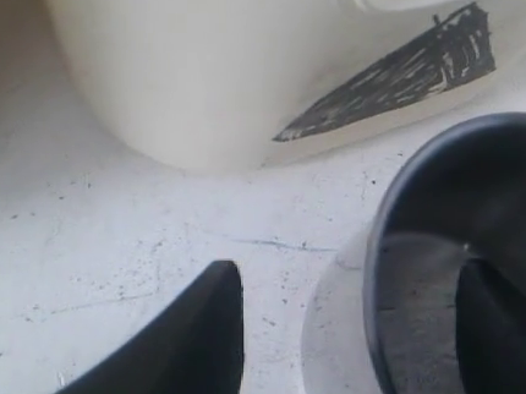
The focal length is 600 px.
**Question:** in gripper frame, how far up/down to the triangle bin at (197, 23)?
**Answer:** 5.4 cm up

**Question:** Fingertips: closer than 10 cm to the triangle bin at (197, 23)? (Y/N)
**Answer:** Y

